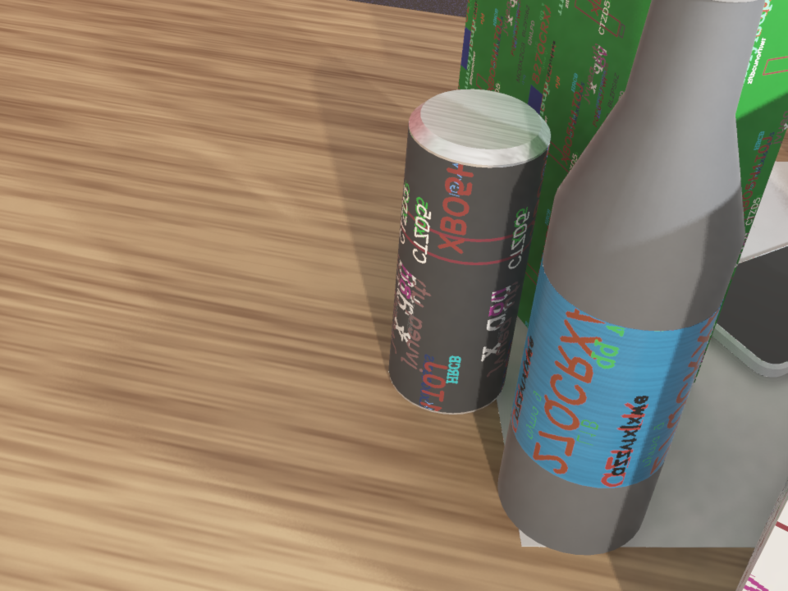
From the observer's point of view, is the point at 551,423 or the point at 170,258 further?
the point at 170,258

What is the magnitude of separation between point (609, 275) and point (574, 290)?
0.016 m

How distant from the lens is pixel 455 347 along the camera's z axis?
1.291ft

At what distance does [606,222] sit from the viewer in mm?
285

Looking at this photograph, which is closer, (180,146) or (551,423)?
(551,423)

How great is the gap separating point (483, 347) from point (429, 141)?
0.095 metres

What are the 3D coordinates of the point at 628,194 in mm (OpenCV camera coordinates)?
(68, -29, 280)

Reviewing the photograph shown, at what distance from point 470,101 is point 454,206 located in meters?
0.044

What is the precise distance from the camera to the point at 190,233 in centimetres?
51.5

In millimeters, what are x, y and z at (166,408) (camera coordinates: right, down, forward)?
(-98, 49, 416)

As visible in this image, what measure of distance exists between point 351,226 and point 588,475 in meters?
0.233

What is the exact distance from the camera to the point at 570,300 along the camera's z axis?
1.001ft

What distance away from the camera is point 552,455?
0.344m

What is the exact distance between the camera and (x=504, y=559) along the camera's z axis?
367 millimetres

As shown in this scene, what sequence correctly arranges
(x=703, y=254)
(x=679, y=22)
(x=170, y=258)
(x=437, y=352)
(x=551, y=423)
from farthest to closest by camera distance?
(x=170, y=258) > (x=437, y=352) > (x=551, y=423) > (x=703, y=254) > (x=679, y=22)

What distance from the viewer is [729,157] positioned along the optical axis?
0.911 ft

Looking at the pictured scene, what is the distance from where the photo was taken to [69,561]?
13.96 inches

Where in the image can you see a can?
(464, 245)
